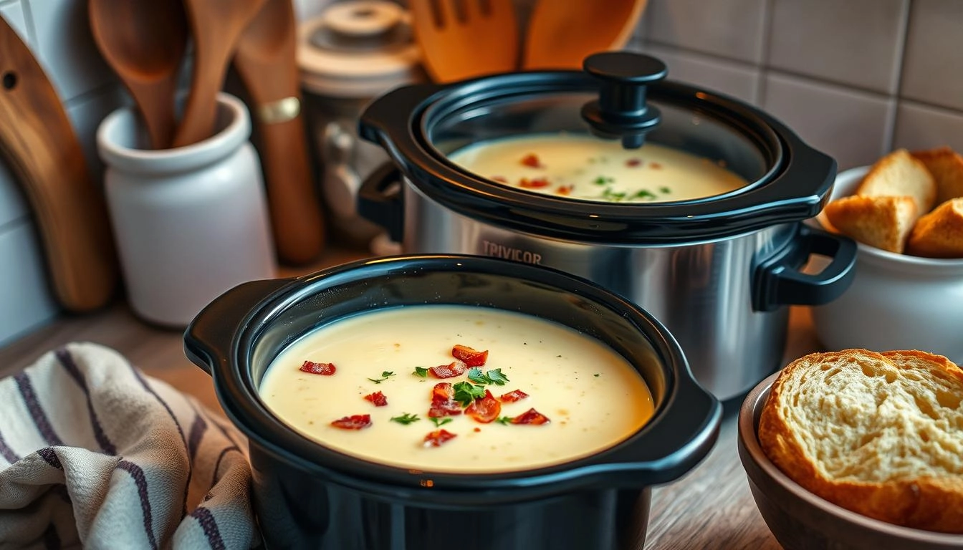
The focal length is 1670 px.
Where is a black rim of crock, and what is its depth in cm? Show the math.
Location: (486, 485)
Edge pixels: (217, 377), (717, 416)
Size in the image = √((717 − 217)² + (416 − 377)²) = 502 px
Physical size ≈ 26.6 cm
Depth = focal length × physical size ÷ size in the image = 1670 × 26.6 ÷ 502 = 88.5 cm
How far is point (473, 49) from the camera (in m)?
1.44
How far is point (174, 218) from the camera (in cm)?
129.4
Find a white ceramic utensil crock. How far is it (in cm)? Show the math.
Location: (186, 213)
Edge pixels: (186, 324), (218, 95)
Size in the image = √((218 − 186)² + (324 − 95)²) = 231 px
Physical size ≈ 18.2 cm
Depth = focal length × physical size ÷ size in the image = 1670 × 18.2 ÷ 231 = 131.6 cm
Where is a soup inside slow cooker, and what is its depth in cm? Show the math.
Location: (476, 402)
Edge pixels: (262, 379), (652, 399)
Size in the image = √((652 − 262)² + (399 − 379)²) = 391 px
Physical size ≈ 22.8 cm
Depth = focal length × physical size ÷ size in the image = 1670 × 22.8 ÷ 391 = 97.4 cm
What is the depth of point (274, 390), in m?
0.98
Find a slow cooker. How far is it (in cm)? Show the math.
Location: (624, 240)
Edge pixels: (362, 117), (851, 276)
Size in the image = √((851 − 362)² + (276 − 117)²) = 514 px
Physical size ≈ 34.1 cm
Depth = focal length × physical size ÷ size in the image = 1670 × 34.1 ÷ 514 = 110.8 cm
